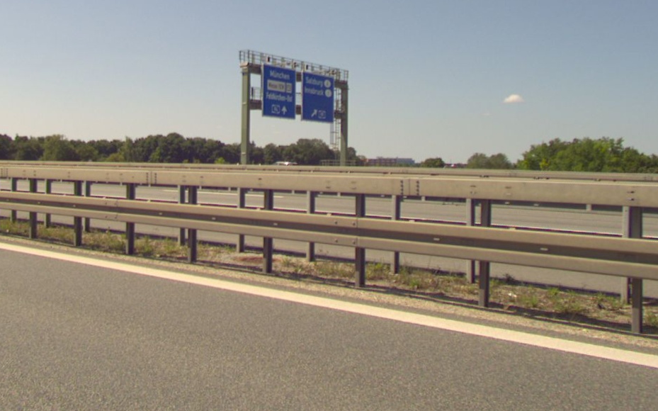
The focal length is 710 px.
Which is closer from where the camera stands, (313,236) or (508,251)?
(508,251)

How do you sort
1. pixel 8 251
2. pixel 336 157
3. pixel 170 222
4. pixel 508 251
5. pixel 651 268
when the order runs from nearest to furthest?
1. pixel 651 268
2. pixel 508 251
3. pixel 170 222
4. pixel 8 251
5. pixel 336 157

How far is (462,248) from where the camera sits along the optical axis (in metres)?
7.02

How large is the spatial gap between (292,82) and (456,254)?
180 ft

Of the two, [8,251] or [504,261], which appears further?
[8,251]

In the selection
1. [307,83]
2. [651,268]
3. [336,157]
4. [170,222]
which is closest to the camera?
[651,268]

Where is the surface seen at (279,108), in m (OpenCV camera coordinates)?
(-4.15, -7.87, 59.15)

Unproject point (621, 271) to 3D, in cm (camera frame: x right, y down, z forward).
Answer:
(230, 49, 627)

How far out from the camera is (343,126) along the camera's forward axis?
228 feet

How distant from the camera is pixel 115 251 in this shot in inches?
432

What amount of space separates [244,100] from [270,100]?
2.60 metres

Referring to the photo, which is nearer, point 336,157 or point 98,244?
point 98,244

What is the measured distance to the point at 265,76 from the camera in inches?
2263

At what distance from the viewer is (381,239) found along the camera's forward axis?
7561 millimetres

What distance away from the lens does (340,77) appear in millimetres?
69516

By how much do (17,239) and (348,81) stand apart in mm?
59092

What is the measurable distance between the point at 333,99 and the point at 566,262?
60.6 m

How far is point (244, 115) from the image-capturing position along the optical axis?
5648cm

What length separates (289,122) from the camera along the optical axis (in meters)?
60.4

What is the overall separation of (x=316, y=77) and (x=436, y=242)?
57.7 m

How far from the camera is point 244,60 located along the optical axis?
188 ft

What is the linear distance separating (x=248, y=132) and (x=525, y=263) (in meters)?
50.9

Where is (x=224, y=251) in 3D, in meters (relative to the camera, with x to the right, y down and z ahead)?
(-1.68, 0.71, 11.25)
